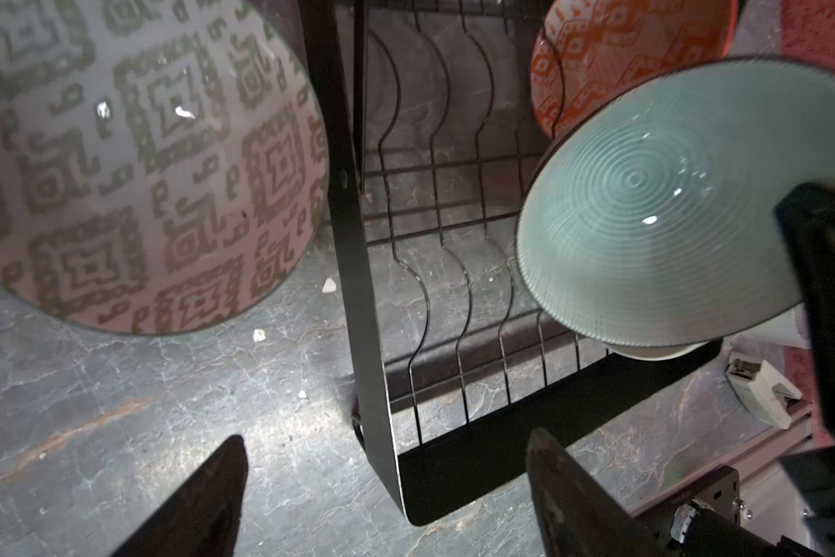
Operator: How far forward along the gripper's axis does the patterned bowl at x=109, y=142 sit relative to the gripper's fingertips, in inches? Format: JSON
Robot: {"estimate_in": 4}
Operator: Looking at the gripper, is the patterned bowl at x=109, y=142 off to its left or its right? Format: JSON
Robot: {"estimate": "left"}
